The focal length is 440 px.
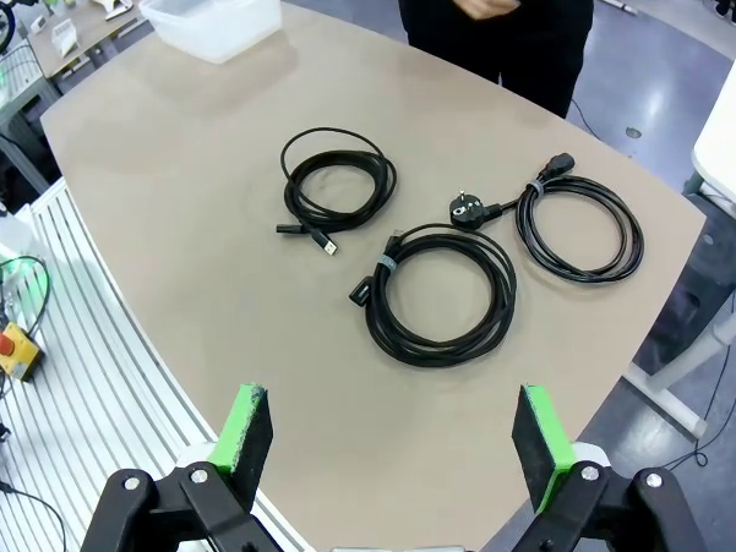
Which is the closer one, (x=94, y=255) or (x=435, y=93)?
(x=435, y=93)

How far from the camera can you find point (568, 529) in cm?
6.9

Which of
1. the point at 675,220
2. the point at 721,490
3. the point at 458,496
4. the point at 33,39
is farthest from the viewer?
the point at 33,39

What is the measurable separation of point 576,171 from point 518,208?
116 mm

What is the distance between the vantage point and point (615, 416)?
3.799ft

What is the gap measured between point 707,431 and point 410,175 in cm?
132.2

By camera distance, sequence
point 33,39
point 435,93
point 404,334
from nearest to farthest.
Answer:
point 404,334 < point 435,93 < point 33,39

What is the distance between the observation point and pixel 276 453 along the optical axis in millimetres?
391

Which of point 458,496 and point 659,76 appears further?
point 659,76

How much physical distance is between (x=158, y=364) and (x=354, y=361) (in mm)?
364

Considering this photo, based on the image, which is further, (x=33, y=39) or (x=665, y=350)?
(x=33, y=39)

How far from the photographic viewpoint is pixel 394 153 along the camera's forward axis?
0.56 metres

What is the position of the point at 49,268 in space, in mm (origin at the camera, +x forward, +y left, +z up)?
(755, 665, 18)

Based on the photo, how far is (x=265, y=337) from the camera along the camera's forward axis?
454mm

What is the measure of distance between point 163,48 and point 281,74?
1.276 ft

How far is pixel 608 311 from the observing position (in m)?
0.42

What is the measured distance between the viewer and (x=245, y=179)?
0.57 m

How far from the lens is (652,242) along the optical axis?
0.45 m

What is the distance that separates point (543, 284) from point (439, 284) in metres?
0.11

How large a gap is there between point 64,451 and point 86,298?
28.2 centimetres

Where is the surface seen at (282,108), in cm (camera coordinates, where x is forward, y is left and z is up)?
(64.6, 13.4, 26.0)

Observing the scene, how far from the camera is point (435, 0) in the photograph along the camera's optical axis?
700 millimetres

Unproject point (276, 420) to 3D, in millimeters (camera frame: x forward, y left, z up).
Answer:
(408, 90, -140)
